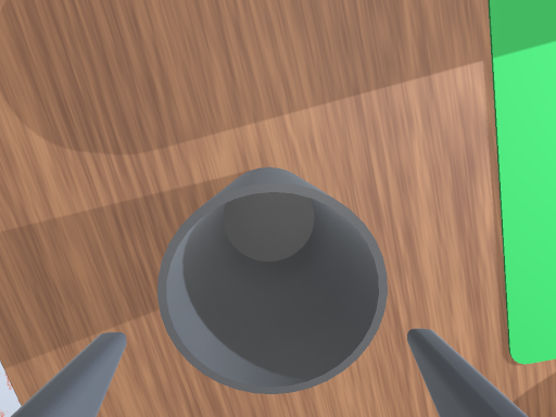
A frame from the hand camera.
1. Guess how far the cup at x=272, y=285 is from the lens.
23 cm.
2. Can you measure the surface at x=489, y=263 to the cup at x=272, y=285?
13 cm.
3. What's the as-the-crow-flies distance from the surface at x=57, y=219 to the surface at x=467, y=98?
22 cm.
